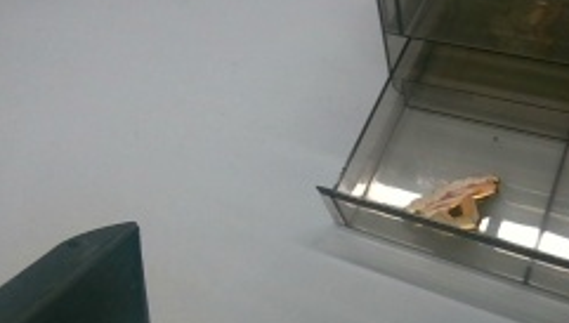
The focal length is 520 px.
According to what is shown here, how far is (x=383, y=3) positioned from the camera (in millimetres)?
201

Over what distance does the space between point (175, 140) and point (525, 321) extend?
0.182m

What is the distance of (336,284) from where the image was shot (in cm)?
19.4

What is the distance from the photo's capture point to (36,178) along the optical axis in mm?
281

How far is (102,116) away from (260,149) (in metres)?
0.101

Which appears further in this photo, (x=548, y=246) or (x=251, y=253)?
(x=251, y=253)

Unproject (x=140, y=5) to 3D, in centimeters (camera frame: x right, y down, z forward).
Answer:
(-8.9, -9.8, 34.8)

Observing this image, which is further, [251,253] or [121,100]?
[121,100]

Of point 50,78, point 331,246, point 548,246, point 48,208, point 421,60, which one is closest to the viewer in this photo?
point 548,246

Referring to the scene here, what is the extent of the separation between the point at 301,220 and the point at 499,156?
8.6 cm

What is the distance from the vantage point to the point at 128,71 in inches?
12.23

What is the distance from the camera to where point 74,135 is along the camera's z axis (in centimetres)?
29.1

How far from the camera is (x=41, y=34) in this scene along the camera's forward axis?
36.0 cm

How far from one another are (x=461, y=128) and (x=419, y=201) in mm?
41

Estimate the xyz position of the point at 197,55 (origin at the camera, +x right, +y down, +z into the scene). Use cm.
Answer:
(-4.8, -5.9, 30.2)

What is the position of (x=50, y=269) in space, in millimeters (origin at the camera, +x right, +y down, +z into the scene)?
(-32, 15, 75)

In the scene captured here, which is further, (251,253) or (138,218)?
(138,218)

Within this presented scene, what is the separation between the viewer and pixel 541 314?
0.163 metres

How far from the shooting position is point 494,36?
183mm

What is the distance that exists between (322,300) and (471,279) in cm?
5.6

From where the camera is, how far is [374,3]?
0.284 meters

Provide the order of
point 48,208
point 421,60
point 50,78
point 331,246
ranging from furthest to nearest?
point 50,78 → point 48,208 → point 421,60 → point 331,246

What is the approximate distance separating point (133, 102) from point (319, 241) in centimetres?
14.3
